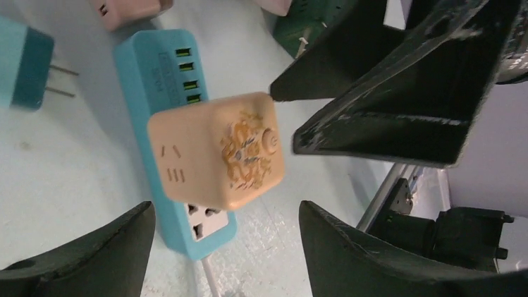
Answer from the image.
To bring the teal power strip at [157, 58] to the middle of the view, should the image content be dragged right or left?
right
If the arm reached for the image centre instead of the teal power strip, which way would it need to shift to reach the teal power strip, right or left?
left
